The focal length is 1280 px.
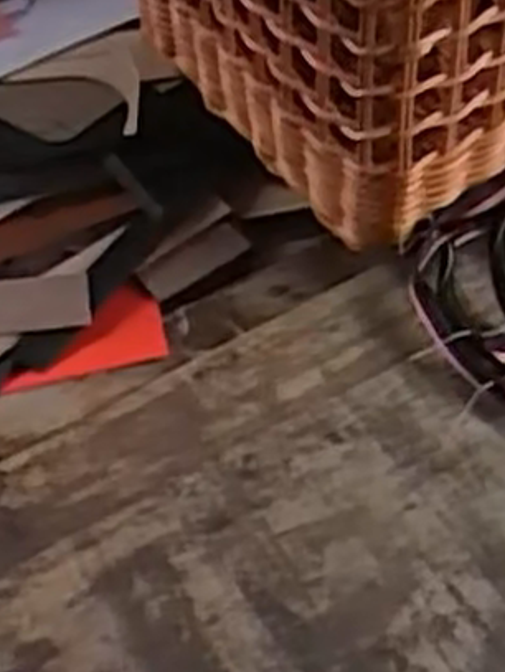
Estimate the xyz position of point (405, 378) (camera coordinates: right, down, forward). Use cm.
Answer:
(7.8, 2.2, 65.2)

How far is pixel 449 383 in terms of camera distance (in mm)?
646

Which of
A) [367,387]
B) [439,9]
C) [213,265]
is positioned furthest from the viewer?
[213,265]

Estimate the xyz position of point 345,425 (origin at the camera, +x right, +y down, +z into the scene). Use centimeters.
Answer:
(4.6, 4.4, 63.3)

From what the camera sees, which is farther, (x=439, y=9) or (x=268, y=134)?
(x=268, y=134)

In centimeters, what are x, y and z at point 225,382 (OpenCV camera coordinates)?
(-1.4, 2.3, 65.4)

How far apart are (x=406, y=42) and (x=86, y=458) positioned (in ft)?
0.824

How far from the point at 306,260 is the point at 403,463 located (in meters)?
0.157

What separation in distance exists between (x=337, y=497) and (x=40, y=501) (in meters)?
0.141

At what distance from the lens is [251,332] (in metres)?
0.682

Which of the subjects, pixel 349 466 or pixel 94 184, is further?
pixel 94 184

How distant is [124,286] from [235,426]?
0.404 ft

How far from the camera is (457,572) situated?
583 millimetres

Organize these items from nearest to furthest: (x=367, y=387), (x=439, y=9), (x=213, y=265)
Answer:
(x=439, y=9) < (x=367, y=387) < (x=213, y=265)

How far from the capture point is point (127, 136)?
768 millimetres

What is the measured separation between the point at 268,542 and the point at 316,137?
8.39 inches

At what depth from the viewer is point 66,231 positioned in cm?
72.6

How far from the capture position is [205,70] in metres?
0.752

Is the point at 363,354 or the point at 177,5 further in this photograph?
the point at 177,5

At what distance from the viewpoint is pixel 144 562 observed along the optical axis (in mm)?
588

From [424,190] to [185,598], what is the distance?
0.244 m

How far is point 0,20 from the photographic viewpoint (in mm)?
847

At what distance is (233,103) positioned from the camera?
2.450ft
